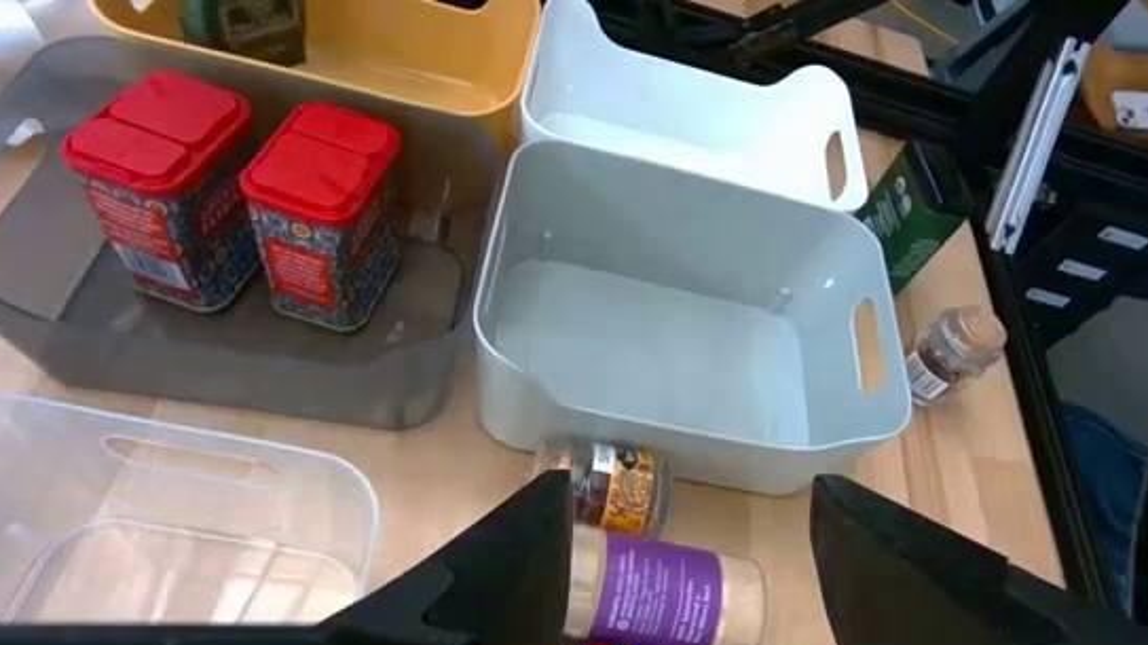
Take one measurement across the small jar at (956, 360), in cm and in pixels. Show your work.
Actual size ≈ 3.8 cm
Edge pixels: (928, 326), (972, 380)
Apparent size = sqrt((972 - 928)^2 + (380 - 326)^2) = 70 px
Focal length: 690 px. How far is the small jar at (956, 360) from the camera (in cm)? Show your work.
Depth = focal length * actual size / apparent size = 690 * 3.8 / 70 = 37.5 cm
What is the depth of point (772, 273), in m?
0.39
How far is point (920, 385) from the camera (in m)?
0.40
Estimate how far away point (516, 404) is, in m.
0.29
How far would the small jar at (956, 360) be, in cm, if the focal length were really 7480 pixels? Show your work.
Depth = focal length * actual size / apparent size = 7480 * 3.8 / 70 = 406.1 cm
